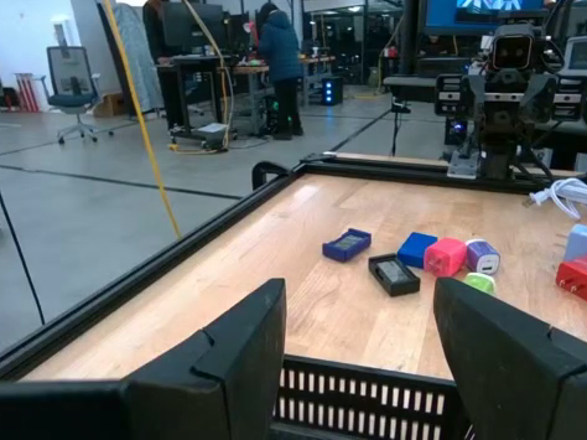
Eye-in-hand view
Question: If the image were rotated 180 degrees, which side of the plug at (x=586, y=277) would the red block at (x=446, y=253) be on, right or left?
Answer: right

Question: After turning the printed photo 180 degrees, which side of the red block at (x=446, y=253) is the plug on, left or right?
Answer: left

